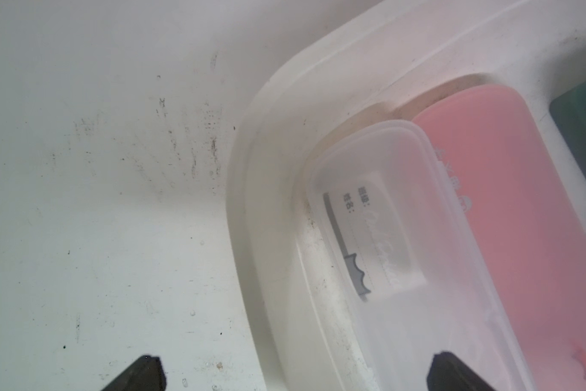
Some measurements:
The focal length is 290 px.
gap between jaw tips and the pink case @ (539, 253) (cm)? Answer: 15.9 centimetres
